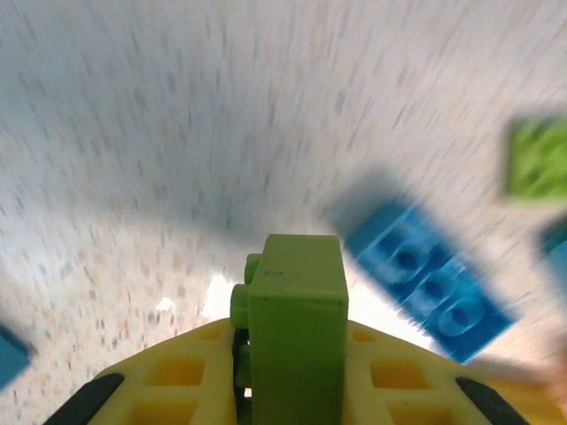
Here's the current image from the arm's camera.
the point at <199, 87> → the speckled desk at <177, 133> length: 2.0 cm
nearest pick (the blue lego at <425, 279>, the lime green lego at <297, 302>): The lime green lego
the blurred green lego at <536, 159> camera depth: 13.4 cm
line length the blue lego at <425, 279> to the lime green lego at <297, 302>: 7.9 cm
